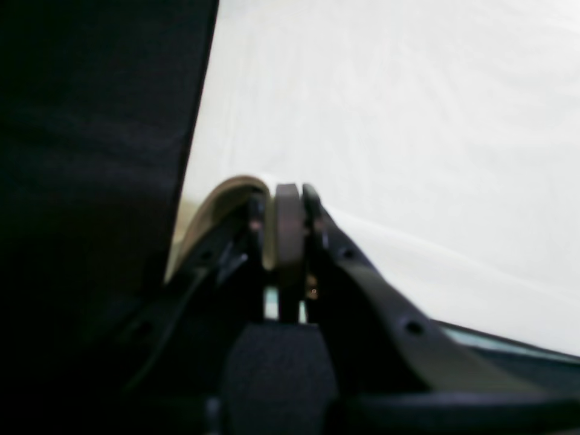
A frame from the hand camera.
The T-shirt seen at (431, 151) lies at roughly 212 mm from the camera.
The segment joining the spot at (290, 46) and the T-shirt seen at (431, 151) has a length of 110 mm.
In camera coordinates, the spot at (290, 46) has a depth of 198 mm.
